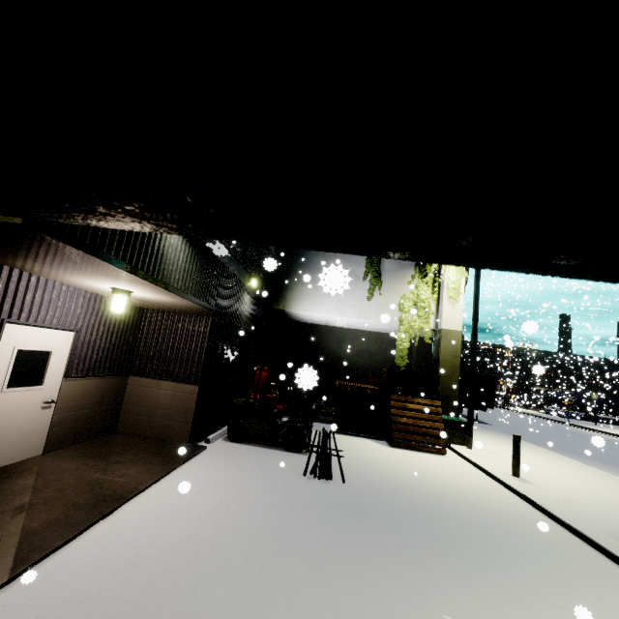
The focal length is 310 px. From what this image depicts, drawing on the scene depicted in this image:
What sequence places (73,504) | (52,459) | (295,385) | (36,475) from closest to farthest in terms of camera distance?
(73,504)
(36,475)
(52,459)
(295,385)

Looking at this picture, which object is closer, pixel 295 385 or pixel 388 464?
pixel 388 464

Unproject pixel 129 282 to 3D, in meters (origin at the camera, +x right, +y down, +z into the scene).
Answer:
(-2.94, -0.43, 5.04)

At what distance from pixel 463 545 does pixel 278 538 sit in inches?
122

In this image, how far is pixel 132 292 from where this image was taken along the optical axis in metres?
6.07

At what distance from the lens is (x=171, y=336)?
28.5ft

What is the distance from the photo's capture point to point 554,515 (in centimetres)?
659

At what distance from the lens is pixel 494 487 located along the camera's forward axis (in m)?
8.27

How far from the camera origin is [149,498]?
16.9 feet

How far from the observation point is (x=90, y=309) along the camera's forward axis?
690 centimetres

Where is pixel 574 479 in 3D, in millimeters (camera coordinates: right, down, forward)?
(8340, 5352, 9758)

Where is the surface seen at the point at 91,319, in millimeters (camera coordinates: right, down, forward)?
(-4905, 228, 6961)

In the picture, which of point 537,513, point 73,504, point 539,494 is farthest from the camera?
point 539,494

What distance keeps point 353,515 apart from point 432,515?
1.72 meters

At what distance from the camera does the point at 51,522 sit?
4.07 metres

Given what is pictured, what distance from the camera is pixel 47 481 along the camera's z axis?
5145 millimetres

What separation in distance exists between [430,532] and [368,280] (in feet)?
39.2

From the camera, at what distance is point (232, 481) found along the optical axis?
633 cm

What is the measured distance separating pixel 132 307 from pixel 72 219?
342 inches

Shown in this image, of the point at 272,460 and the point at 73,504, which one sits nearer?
the point at 73,504

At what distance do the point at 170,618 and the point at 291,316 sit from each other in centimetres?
1549

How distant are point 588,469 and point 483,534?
9.51 m

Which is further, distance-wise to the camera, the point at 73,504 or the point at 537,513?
the point at 537,513
